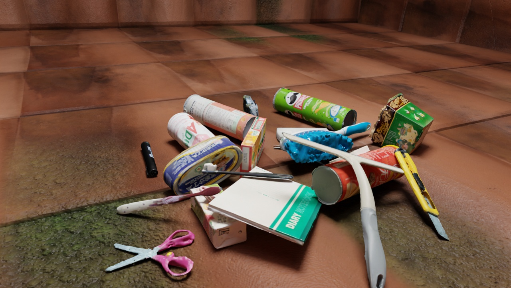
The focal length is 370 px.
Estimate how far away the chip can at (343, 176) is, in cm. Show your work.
Opposite edges: (312, 189), (397, 160)
Physical size across the line of sight ≈ 16.8 cm
Apparent size = √((397 − 312)² + (189 − 160)²) = 90 px
Distance from the camera = focal length × physical size / apparent size = 370 × 16.8 / 90 = 69.1 cm
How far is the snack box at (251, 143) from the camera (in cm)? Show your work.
Opposite edges: (256, 116), (249, 171)
Physical size across the line of sight ≈ 11.7 cm
Apparent size = √((256 − 249)² + (171 − 116)²) = 55 px
Distance from the camera = focal length × physical size / apparent size = 370 × 11.7 / 55 = 78.7 cm
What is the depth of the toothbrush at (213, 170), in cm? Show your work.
Opposite edges: (202, 168), (292, 175)
Physical size across the line of sight ≈ 16.2 cm
Apparent size = √((292 − 202)² + (175 − 168)²) = 90 px
Distance from the camera = focal length × physical size / apparent size = 370 × 16.2 / 90 = 66.6 cm
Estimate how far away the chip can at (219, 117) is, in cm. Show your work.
Opposite edges: (185, 101), (249, 128)
Physical size across the line of sight ≈ 17.7 cm
Apparent size = √((249 − 185)² + (128 − 101)²) = 69 px
Distance from the camera = focal length × physical size / apparent size = 370 × 17.7 / 69 = 94.9 cm
